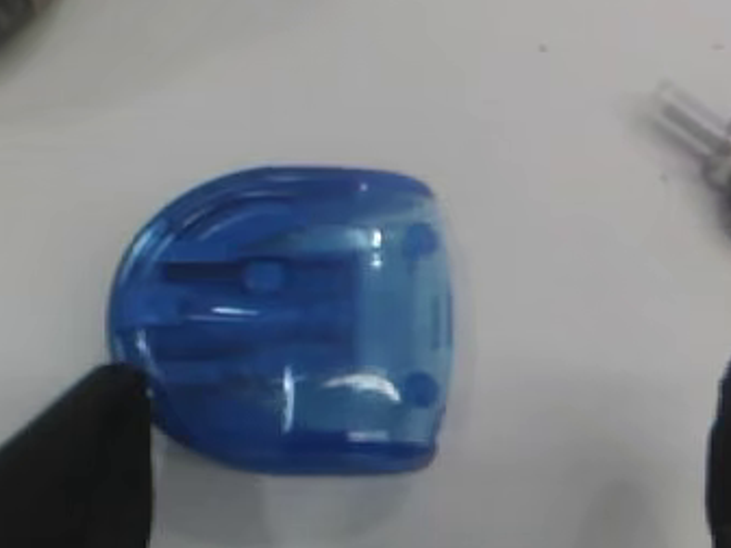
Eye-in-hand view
**Distance and direction, both horizontal and vertical, from the gripper's aim to the blue pencil sharpener near x=292, y=325 (cm)?**
1.6 centimeters left and 0.9 centimeters up

**Along the approach axis only, how far from the fingertips to the blue pencil sharpener near x=292, y=325 (cm)?**
0.9 centimeters

